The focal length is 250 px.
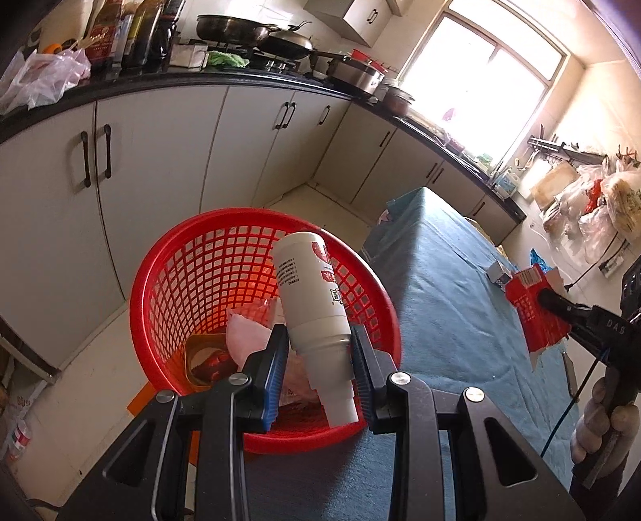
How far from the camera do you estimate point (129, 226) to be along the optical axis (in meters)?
0.538

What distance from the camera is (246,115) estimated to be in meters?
0.704

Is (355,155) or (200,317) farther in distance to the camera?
(355,155)

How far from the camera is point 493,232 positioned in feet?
4.717

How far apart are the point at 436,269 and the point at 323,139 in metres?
1.412

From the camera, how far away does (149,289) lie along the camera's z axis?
13.7 centimetres

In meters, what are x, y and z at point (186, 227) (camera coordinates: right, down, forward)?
(-0.107, -0.027, 0.178)

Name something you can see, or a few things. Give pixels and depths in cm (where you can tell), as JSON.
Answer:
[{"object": "red carton", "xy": [535, 309]}, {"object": "red mesh basket", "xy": [192, 277]}, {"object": "white bottle", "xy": [311, 293], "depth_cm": 11.2}]

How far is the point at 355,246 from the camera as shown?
1.566 meters

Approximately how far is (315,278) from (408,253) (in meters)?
0.242

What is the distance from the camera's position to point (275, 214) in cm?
23.8

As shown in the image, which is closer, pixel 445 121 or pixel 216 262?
pixel 216 262

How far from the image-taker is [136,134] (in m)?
0.386

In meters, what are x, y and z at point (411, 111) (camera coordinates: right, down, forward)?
(0.755, -1.245, 1.698)

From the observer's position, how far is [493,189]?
1.593 m

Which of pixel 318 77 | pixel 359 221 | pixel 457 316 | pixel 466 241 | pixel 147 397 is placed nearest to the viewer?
pixel 147 397

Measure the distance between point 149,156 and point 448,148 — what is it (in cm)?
199.3

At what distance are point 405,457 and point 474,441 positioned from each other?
0.82 inches
